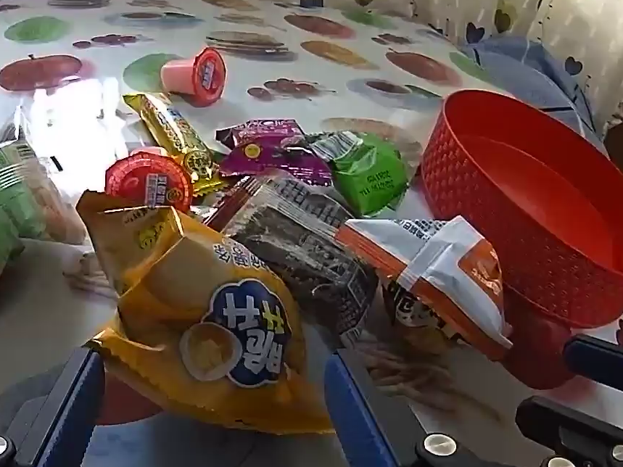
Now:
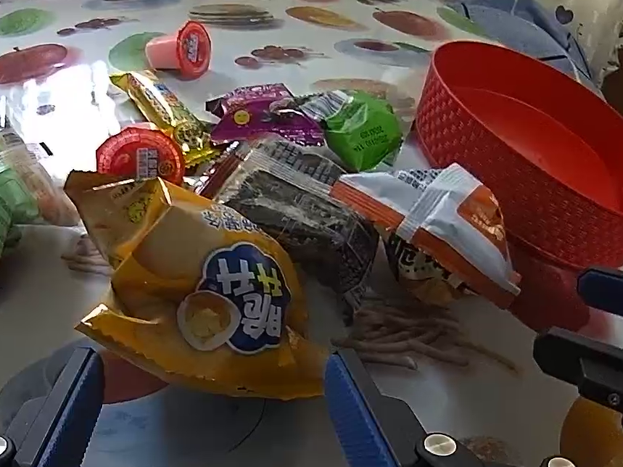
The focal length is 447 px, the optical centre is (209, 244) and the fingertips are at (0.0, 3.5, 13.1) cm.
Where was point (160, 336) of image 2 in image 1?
[163, 363]
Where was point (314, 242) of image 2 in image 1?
[315, 282]
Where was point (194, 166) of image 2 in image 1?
[201, 195]
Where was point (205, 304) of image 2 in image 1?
[208, 336]
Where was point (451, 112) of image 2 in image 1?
[457, 161]
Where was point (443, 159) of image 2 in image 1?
[445, 207]
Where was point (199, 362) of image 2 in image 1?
[198, 391]
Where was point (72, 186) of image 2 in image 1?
[85, 206]
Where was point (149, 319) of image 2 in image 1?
[152, 346]
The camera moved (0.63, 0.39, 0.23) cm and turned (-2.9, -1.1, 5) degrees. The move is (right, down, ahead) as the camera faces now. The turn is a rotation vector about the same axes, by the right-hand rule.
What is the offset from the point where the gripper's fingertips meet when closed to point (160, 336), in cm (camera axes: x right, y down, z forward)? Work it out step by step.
Match in image 1: (163, 363)
Lens distortion: small
Without the rotation = (163, 363) rotated by (2.9, 1.1, -5) degrees = (182, 342)
Disparity in x = 182 - 160 = 22 px
Pixels from centre = 182 - 209 = -27 px
Depth = (focal length · move right - pixels from centre · move ahead) / disparity = (447 · 0.63 - (-27) · 0.23) / 22 = (281.61 - (-6.21)) / 22 = 287.82 / 22 = 13.1 cm
Right of the camera = (x - centre x) · depth / focal length = (160 - 209) · 13.1 / 447 = -1.4 cm
Down from the camera = (y - centre y) · depth / focal length = (336 - 244) · 13.1 / 447 = 2.7 cm
Offset = (right, down, depth) - fingertips = (-1.4, 2.7, 13.1) - (0.0, 3.5, 13.1) = (-1.4, -0.8, 0.0) cm
If I closed now, would that point be between the fingertips? yes
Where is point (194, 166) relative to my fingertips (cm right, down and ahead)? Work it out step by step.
Match in image 1: (201, 195)
Lens distortion: too large to triangulate
Depth by eye ≈ 24.6 cm
Right of the camera = (x - centre x) · depth / focal length = (194 - 209) · 24.6 / 447 = -0.8 cm
Down from the camera = (y - centre y) · depth / focal length = (166 - 244) · 24.6 / 447 = -4.3 cm
Offset = (right, down, depth) - fingertips = (-0.8, -4.3, 24.6) - (0.0, 3.5, 13.1) = (-0.8, -7.8, 11.5) cm
If I closed now, would that point be between the fingertips? no
